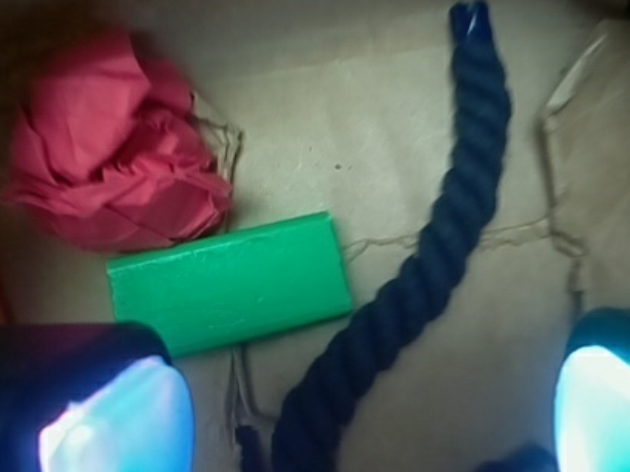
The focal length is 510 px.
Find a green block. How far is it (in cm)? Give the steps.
Position in the image: (232, 281)
Edges: (115, 315), (343, 257)
Span in the image = √((343 - 115)² + (315 - 257)²) = 235 px
Actual span ≈ 6.2 cm
Distance = focal length · actual span / span in the image = 510 · 6.2 / 235 = 13.5 cm
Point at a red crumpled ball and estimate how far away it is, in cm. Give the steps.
Position in the image: (113, 150)
Edges: (57, 55), (143, 250)
Span in the image = √((143 - 57)² + (250 - 55)²) = 213 px
Actual span ≈ 5.2 cm
Distance = focal length · actual span / span in the image = 510 · 5.2 / 213 = 12.5 cm
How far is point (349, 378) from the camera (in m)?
0.146
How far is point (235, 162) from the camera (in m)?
0.161
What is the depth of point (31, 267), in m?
0.151
